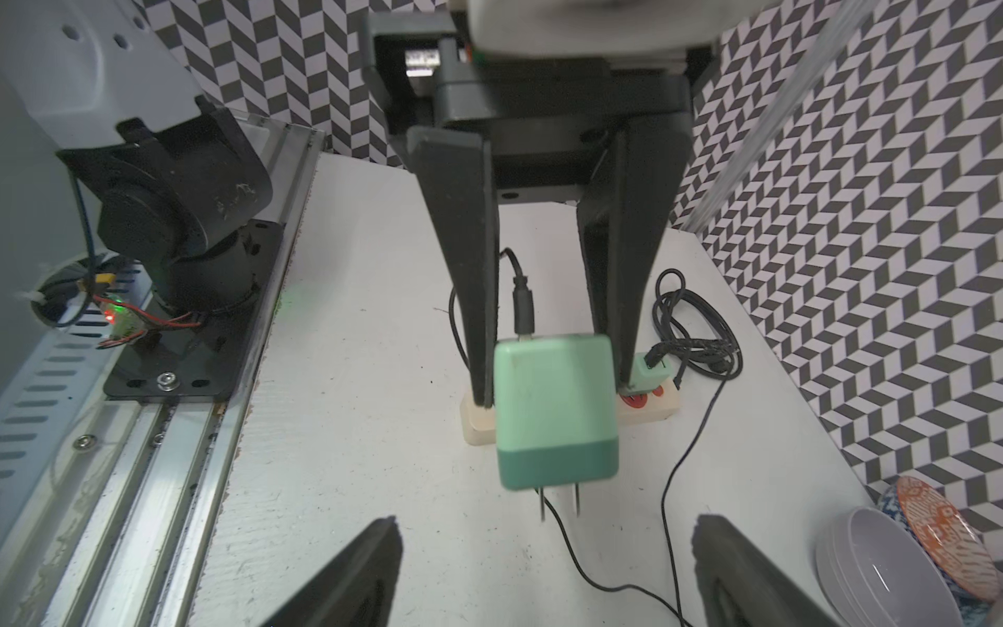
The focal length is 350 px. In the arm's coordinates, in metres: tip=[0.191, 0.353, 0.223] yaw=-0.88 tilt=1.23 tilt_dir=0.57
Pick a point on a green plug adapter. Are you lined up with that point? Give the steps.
Green plug adapter: at (555, 442)
Going straight down, the gripper lands at: (422, 612)
Offset right in the image ~ 0.004 m
Offset up in the image ~ 0.020 m
Image right, in the arm's axes = (cos(yaw), sin(yaw)) = (cos(-0.88), sin(-0.88)) = (0.637, -0.771)
Image up, in the arm's axes = (-sin(yaw), cos(yaw)) = (0.771, 0.637)
Move = offset right * image right + offset up * image up = 0.004 * (0.637, -0.771) + 0.020 * (0.771, 0.637) = (0.018, 0.010) m
Target = tip + move = (0.191, 0.353) + (0.018, 0.010) = (0.209, 0.363) m
Distance to move = sqrt(0.018**2 + 0.010**2) = 0.021 m
Lined up (within 0.02 m)? 0.021 >= 0.02, so no
